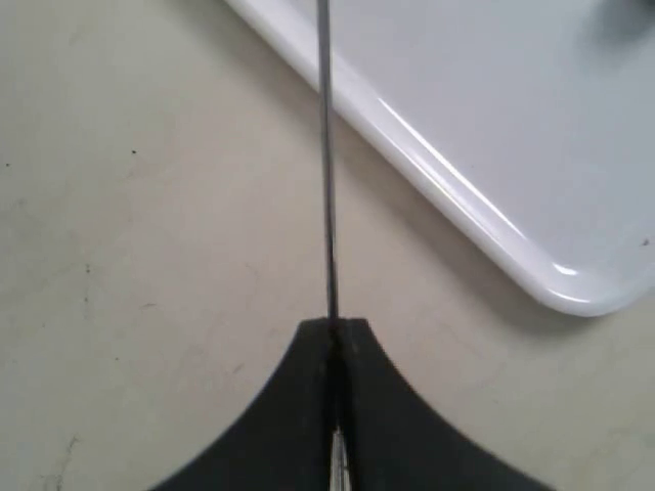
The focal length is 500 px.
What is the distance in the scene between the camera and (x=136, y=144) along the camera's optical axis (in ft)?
0.71

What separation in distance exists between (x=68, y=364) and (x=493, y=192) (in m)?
0.19

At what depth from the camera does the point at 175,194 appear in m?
0.21

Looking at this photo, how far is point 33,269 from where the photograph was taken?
21.4 cm

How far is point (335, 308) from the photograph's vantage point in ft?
0.68

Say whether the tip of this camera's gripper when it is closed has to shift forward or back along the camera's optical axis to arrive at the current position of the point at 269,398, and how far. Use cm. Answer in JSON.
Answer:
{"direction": "back", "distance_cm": 3.7}

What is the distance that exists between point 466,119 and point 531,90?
1.15 inches

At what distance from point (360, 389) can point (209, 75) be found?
17.1 centimetres

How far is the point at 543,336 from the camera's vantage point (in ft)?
0.67

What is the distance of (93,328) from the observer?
0.694 ft

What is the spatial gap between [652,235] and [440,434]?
17.8cm

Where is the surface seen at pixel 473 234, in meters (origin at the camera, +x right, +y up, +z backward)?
(0.059, -0.005, -0.202)

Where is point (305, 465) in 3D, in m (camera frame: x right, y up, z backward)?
(-0.002, -0.030, -0.064)

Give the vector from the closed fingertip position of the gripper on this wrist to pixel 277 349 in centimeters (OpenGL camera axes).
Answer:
(-2.1, -2.0, -8.9)

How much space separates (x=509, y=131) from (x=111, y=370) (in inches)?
7.56

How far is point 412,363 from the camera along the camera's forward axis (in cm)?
20.6

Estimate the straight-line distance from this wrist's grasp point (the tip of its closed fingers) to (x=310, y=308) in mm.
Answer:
90

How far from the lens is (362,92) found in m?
0.21

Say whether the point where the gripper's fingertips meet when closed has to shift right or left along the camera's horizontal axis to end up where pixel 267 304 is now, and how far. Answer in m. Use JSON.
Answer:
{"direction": "left", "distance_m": 0.026}

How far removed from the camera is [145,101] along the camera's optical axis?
0.22 meters

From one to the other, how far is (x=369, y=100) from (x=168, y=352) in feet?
0.44

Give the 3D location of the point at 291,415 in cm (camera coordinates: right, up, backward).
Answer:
(-0.5, -2.9, -7.7)
